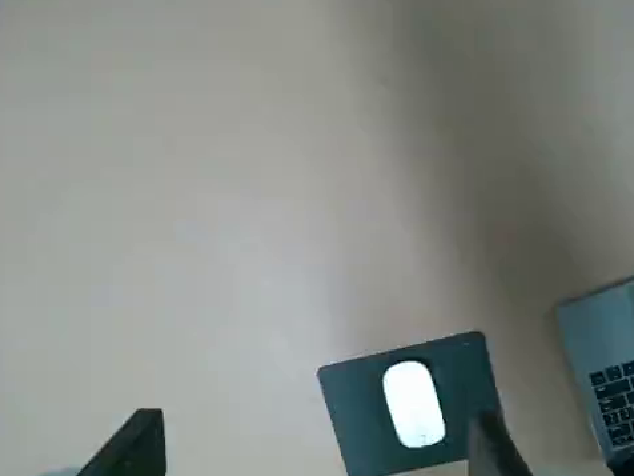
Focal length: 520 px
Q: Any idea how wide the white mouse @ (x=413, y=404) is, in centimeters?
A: 6.0
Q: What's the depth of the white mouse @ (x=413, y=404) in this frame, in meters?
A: 0.629
